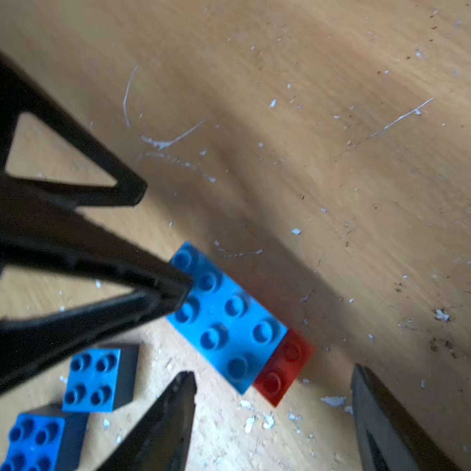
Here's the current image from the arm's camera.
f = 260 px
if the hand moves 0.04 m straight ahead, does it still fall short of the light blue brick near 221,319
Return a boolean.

False

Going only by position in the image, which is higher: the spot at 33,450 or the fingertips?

The fingertips

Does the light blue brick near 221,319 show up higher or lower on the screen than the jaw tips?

Higher

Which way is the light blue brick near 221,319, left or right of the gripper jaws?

left

